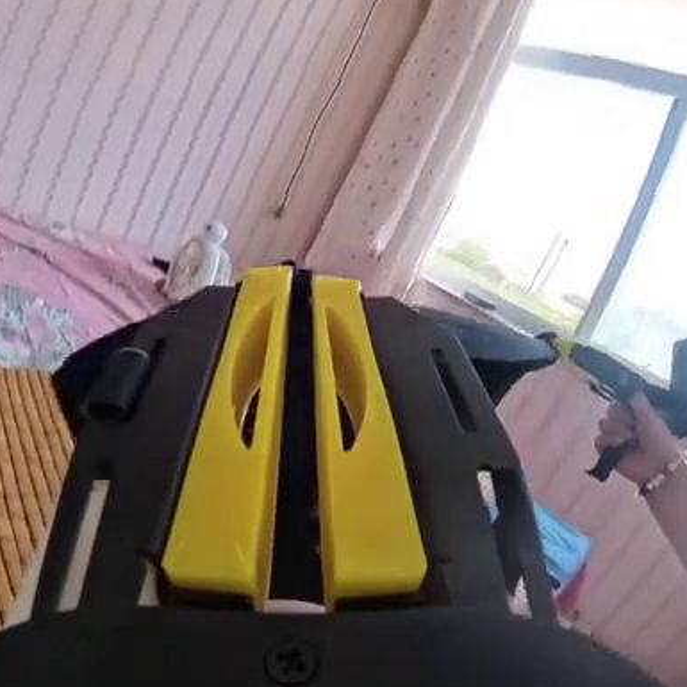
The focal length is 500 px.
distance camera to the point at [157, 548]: 0.07 meters
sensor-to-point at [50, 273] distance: 1.31 meters
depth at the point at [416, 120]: 2.31 meters
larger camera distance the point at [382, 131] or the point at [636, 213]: The point at [382, 131]
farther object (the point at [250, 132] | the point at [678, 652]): The point at [250, 132]
